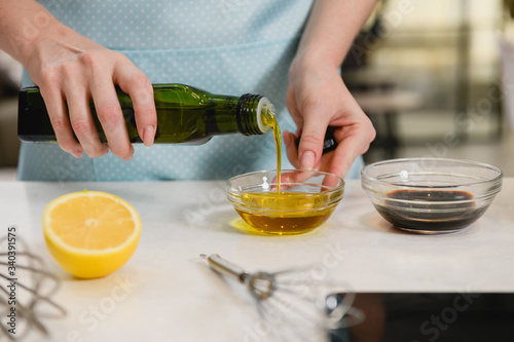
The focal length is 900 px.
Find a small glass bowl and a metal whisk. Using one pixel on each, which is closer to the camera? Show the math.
Small glass bowl: at (431, 192), depth ~ 71.5 cm
Metal whisk: at (293, 301), depth ~ 59.0 cm
Comparison: 59.0 < 71.5
Answer: metal whisk
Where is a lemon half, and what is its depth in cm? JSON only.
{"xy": [90, 232], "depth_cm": 63.7}
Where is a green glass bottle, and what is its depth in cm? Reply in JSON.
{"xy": [172, 115], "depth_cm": 77.2}
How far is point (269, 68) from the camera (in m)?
0.955
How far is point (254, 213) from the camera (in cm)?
71.4
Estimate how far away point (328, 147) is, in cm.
84.2
